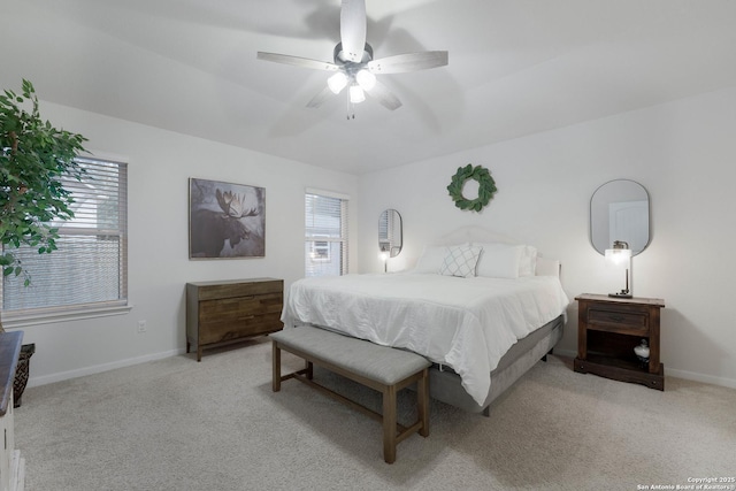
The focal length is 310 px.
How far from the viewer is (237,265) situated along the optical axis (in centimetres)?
392

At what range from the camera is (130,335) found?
312 centimetres

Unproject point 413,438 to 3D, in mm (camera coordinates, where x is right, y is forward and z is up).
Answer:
(276, 1899, -1175)

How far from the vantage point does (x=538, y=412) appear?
7.15 ft

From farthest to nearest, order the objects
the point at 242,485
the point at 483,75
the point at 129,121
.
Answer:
the point at 129,121 > the point at 483,75 > the point at 242,485

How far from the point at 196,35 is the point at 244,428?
2654 mm

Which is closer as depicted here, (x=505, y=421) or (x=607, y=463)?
(x=607, y=463)

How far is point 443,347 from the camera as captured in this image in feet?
6.21

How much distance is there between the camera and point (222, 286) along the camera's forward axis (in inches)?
131

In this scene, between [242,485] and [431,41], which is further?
[431,41]

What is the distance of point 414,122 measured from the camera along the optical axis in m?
3.49

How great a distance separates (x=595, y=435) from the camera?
6.27 ft

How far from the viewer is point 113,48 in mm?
2240

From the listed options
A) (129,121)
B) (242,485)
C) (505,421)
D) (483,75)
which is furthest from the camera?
(129,121)

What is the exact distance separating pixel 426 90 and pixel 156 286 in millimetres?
3343

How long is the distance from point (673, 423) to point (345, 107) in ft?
11.8

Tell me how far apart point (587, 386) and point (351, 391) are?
6.38ft

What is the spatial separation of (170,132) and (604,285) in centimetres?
480

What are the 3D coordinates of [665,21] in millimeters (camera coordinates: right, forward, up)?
(1888, 1984, 1424)

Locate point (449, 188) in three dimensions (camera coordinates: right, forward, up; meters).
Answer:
(1.10, 4.25, 0.78)

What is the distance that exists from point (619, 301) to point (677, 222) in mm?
948

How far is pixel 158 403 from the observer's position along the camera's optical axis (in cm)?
234
